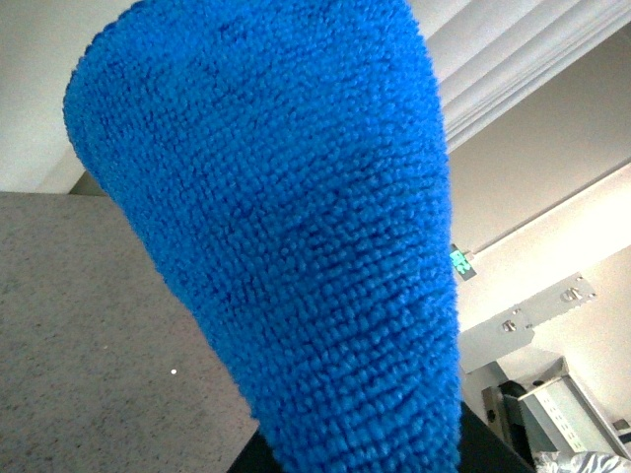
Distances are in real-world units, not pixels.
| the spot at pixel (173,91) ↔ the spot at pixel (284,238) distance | 4 cm |
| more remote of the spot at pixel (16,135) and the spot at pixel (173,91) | The spot at pixel (16,135) |
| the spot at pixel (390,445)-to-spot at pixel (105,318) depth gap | 31 cm |
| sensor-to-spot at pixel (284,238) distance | 7 cm |
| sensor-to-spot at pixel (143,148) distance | 8 cm |
